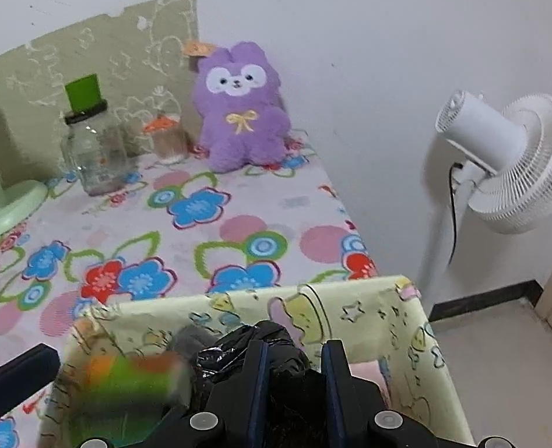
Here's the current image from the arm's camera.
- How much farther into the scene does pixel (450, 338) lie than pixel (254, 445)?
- 98.4 cm
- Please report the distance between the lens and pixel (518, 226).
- 52.2 cm
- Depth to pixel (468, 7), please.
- 54.5 cm
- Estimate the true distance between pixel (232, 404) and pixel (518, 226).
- 61.7 cm
